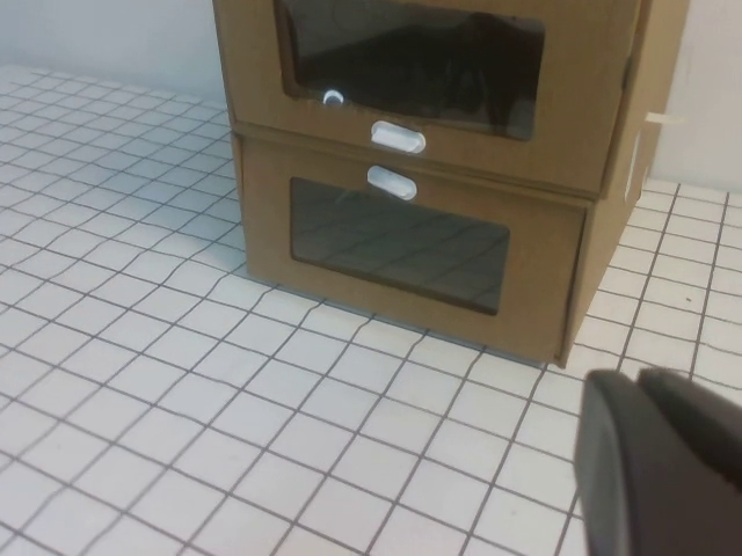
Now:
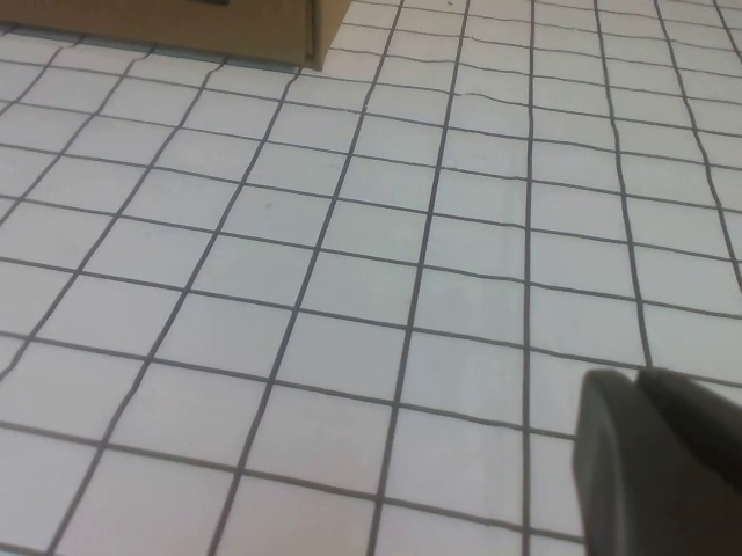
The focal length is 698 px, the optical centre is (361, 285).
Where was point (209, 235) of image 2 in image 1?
[463, 536]
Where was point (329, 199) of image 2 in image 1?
[565, 515]
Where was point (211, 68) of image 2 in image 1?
[473, 357]
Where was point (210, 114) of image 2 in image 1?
[468, 406]
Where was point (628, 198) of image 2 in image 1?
out of view
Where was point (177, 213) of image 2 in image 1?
[440, 509]
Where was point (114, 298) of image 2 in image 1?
out of view
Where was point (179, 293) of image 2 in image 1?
out of view
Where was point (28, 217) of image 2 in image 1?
[332, 493]
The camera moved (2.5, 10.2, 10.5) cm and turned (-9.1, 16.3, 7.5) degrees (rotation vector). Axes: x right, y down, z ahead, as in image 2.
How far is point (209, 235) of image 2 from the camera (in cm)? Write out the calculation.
In image 1: (463, 536)
Lens distortion: small
Without the rotation = (463, 536) rotated by (9.1, -16.3, -7.5) degrees = (287, 413)
Parallax in y = 413 - 235 = 178 px
Pixels from centre = 413 - 285 = 128 px
Depth = (focal length × move down - pixels from centre × move ahead) / parallax = (698 × 10.2 - 128 × 10.5) / 178 = (7119.6 - 1344) / 178 = 5775.6 / 178 = 32.4 cm
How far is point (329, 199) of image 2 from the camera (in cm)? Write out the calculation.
In image 1: (565, 515)
Lens distortion: small
Without the rotation = (565, 515) rotated by (9.1, -16.3, -7.5) degrees = (376, 376)
Parallax in y = 376 - 199 = 177 px
Pixels from centre = 376 - 285 = 91 px
Depth = (focal length × move down - pixels from centre × move ahead) / parallax = (698 × 10.2 - 91 × 10.5) / 177 = (7119.6 - 955.5) / 177 = 6164.1 / 177 = 34.8 cm
